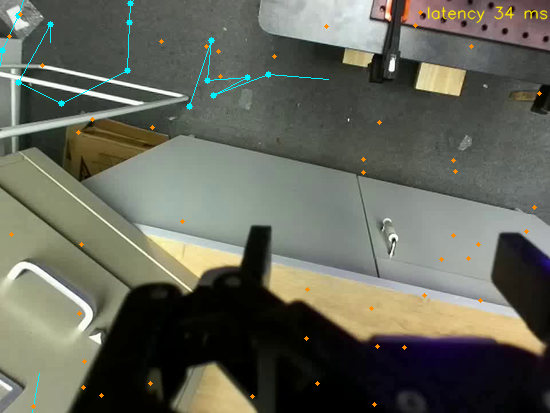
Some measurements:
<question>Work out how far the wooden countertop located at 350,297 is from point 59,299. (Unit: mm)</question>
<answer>Straight line: 377 mm.</answer>
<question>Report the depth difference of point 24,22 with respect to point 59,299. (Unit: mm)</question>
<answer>1044 mm.</answer>
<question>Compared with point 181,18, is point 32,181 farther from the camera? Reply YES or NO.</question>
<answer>NO</answer>
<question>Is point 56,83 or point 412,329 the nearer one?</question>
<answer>That's point 412,329.</answer>
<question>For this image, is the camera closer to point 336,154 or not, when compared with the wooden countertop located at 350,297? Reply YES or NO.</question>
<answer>NO</answer>
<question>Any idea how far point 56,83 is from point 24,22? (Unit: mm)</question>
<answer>I'd say 243 mm.</answer>
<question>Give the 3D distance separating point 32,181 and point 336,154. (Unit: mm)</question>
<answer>1046 mm</answer>
